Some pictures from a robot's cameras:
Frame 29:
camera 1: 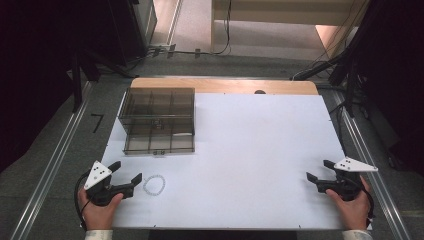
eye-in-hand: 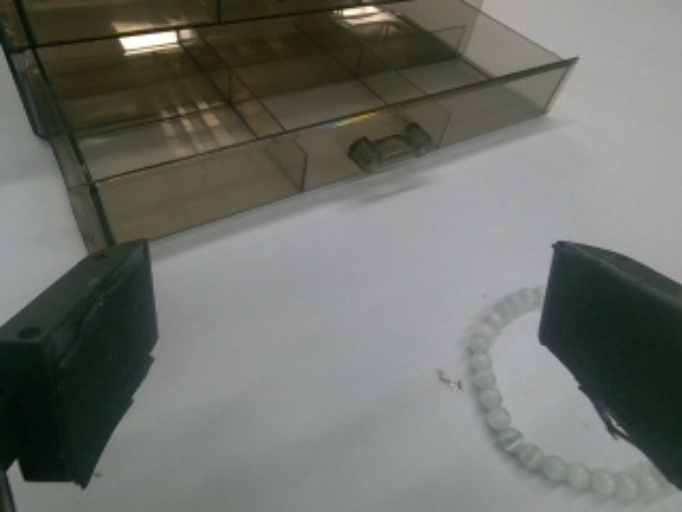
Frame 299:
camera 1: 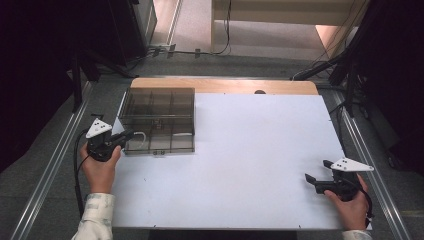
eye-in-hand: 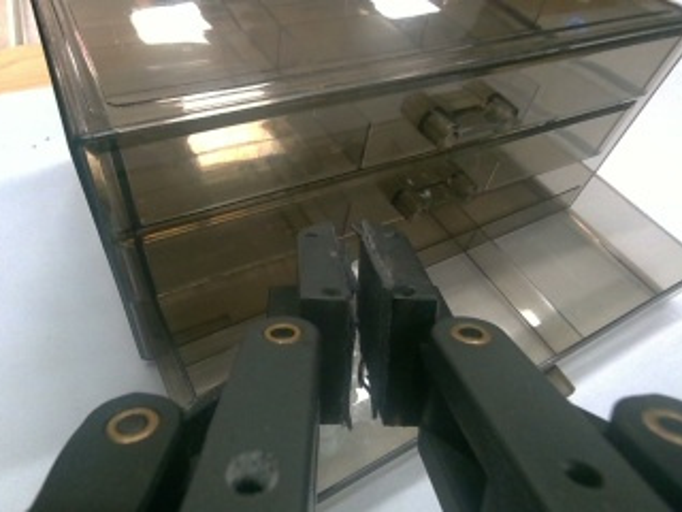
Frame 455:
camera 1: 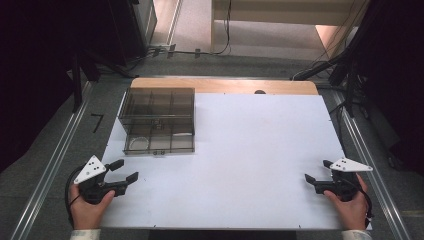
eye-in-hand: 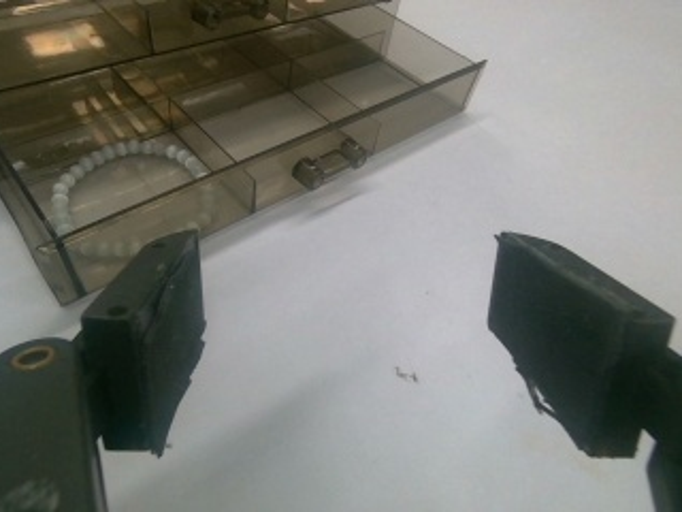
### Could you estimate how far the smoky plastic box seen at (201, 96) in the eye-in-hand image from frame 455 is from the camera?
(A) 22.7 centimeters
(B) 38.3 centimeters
(A)

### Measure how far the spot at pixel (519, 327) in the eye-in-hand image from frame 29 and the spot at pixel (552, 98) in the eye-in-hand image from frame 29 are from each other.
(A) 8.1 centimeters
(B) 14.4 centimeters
(B)

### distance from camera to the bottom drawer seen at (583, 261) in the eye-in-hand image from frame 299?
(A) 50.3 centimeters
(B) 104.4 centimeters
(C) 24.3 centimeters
(C)

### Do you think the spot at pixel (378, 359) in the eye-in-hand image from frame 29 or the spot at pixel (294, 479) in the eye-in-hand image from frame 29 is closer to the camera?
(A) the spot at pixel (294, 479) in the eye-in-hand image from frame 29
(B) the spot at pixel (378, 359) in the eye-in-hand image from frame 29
(A)

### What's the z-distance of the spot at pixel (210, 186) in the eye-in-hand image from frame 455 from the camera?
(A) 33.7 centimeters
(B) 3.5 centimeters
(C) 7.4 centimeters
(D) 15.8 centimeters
(D)

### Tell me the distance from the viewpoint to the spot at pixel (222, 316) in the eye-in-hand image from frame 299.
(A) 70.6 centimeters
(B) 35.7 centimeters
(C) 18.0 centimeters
(C)

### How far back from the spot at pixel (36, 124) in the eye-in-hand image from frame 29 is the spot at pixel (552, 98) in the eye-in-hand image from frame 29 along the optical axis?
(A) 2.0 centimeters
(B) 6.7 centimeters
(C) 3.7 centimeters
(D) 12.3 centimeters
(B)

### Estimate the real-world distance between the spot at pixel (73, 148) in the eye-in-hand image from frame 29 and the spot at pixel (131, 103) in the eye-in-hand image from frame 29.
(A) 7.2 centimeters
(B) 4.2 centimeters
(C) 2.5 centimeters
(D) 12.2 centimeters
(A)

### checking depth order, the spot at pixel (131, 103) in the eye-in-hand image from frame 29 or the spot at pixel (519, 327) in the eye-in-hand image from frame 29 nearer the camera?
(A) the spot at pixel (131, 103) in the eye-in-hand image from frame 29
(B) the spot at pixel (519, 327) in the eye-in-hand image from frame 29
(B)

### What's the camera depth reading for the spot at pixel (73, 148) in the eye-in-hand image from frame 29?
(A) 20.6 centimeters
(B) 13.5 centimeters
(B)

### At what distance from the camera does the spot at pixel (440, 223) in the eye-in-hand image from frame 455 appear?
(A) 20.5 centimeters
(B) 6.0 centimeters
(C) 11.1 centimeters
(A)

